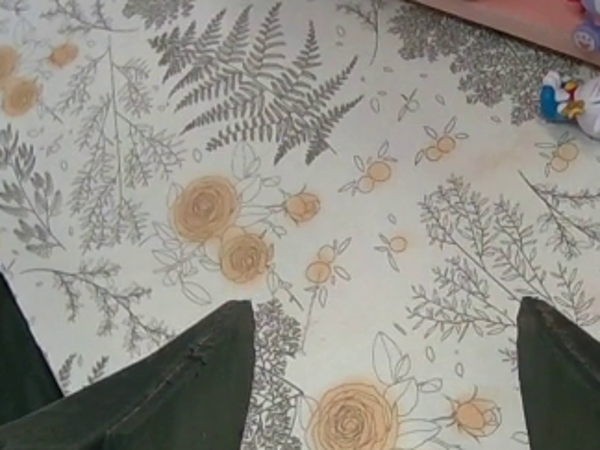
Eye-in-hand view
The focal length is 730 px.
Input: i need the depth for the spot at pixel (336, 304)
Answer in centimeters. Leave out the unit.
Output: 35.1
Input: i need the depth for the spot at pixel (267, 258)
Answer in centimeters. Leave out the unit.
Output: 37.6
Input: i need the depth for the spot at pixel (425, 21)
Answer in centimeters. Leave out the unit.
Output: 40.4
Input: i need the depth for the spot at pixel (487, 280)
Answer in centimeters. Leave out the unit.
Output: 32.8
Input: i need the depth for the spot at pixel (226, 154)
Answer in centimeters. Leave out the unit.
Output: 41.4
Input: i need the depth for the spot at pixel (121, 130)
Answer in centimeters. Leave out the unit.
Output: 45.2
